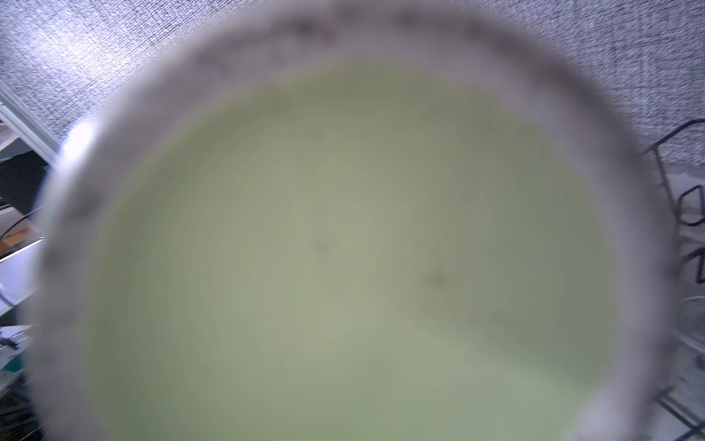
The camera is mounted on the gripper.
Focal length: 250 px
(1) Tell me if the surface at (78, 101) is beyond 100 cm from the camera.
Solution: No
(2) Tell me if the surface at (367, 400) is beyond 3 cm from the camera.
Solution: Yes
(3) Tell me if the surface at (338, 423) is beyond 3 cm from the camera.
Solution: Yes
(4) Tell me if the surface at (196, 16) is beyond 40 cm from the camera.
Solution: Yes
